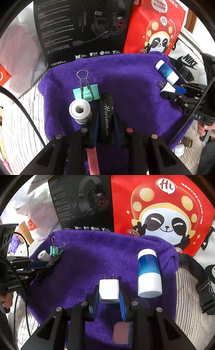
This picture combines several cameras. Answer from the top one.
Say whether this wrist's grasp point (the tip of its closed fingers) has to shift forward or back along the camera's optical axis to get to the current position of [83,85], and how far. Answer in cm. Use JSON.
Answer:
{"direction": "forward", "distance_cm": 2.0}

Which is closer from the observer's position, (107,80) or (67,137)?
(67,137)

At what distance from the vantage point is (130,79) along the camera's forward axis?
0.174 meters

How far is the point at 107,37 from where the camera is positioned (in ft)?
0.533

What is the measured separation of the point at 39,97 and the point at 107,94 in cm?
14.8

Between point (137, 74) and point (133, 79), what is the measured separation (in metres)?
0.024

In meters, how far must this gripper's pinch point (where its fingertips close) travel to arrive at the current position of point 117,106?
0.024

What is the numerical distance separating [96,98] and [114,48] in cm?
14.8

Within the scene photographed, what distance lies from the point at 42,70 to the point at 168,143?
1.080 feet

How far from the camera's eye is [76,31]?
0.126m

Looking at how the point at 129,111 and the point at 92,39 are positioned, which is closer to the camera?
the point at 129,111

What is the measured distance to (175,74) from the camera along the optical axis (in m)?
0.161

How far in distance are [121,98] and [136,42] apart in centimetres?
15.4

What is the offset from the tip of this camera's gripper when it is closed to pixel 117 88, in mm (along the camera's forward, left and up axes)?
(27, -21, 43)

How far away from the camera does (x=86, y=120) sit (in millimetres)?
104

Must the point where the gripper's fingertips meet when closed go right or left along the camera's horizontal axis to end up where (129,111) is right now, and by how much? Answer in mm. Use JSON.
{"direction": "right", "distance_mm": 40}

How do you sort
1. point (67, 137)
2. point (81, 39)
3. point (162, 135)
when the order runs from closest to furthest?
point (67, 137)
point (162, 135)
point (81, 39)

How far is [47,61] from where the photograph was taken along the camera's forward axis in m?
0.151

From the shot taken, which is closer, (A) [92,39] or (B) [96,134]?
(B) [96,134]

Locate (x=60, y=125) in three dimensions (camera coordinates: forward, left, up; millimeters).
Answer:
(96, 63, -45)

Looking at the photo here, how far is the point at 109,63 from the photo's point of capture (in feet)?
0.549

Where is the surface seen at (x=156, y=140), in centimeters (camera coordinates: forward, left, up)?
(5.8, -4.7, -4.4)

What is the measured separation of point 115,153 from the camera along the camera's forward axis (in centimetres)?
9.7

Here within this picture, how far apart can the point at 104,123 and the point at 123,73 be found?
0.385ft

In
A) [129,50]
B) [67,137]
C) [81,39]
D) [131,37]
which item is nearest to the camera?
[67,137]

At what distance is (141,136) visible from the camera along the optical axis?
7.2 centimetres

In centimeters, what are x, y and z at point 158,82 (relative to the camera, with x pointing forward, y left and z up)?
(18.2, -13.6, 2.9)
